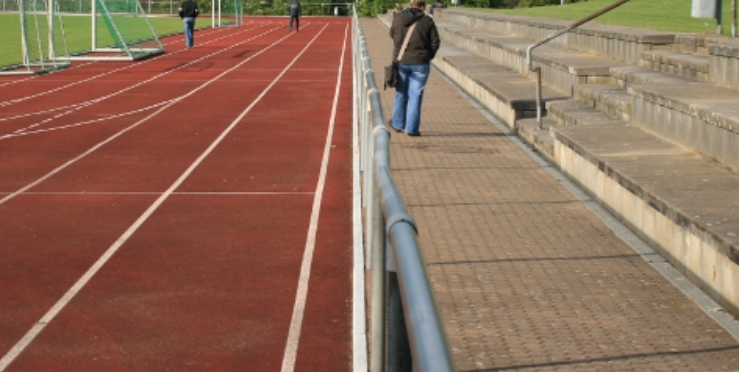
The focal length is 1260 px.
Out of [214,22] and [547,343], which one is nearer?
[547,343]

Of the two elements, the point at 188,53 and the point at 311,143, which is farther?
the point at 188,53

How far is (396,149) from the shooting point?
15.2 m

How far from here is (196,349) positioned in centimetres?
742

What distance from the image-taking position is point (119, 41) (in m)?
35.7

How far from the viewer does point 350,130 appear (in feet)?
61.9

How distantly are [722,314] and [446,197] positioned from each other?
463cm

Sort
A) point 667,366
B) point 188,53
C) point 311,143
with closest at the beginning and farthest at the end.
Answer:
point 667,366 → point 311,143 → point 188,53

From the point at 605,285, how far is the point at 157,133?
11.2 metres

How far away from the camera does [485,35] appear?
34212 millimetres

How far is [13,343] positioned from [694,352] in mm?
3922

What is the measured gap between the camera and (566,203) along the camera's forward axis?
37.1ft

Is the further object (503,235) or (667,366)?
(503,235)

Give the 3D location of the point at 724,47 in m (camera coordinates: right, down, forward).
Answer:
(3.58, -1.40, 12.82)

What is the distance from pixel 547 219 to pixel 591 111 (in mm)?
4713

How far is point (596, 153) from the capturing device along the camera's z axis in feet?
36.9

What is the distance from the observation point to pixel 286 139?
17.6 meters

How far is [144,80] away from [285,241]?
1814 centimetres

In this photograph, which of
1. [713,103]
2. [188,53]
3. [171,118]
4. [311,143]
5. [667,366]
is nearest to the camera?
[667,366]

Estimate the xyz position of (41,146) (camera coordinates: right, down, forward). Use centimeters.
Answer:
(-437, -53, 1672)

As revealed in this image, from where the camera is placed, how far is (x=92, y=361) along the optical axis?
23.5 ft

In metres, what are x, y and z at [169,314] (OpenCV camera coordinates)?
(-1.30, 0.84, 8.18)

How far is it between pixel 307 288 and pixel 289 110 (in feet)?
42.2
